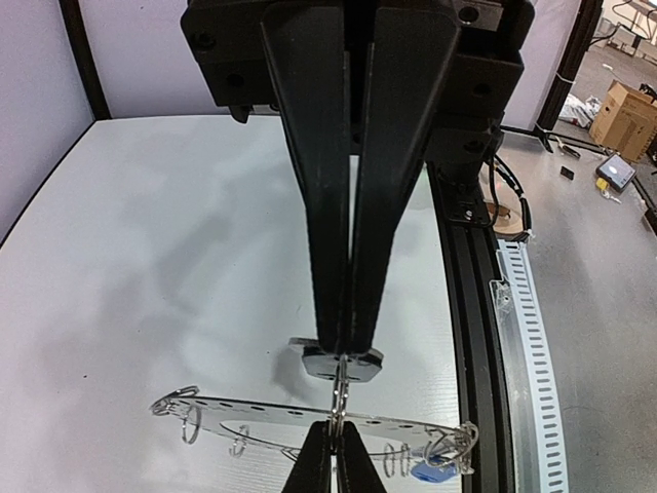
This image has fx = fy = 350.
(1) Say the depth of the spot at (41, 106).
1: 329mm
2: 504mm
Solution: 2
(2) Give me the direct distance from the spot at (352, 406) to the spot at (343, 122).
1: 201mm
2: 313mm
Solution: 2
(3) is the camera less than 200mm away from the spot at (539, 22)
1: Yes
2: No
Solution: 2
(4) Estimate the distance between the camera and the spot at (193, 264).
1: 254mm
2: 422mm
3: 701mm
Solution: 2
(5) From where this photo was taken, how far away is the spot at (86, 357)?
1: 76mm
2: 159mm
3: 36mm
4: 334mm
Solution: 4
(6) How far off is the spot at (343, 122) from whoever took this picture?
1: 36mm
2: 69mm
Solution: 2
(7) Of the spot at (217, 65) and the spot at (352, 406), which is a longer way from the camera?
1: the spot at (352, 406)
2: the spot at (217, 65)
Solution: 1
(8) If you measured straight from the spot at (86, 357) to the spot at (539, 22) with a ruler, what would you get?
1: 881mm
2: 1793mm
Solution: 1
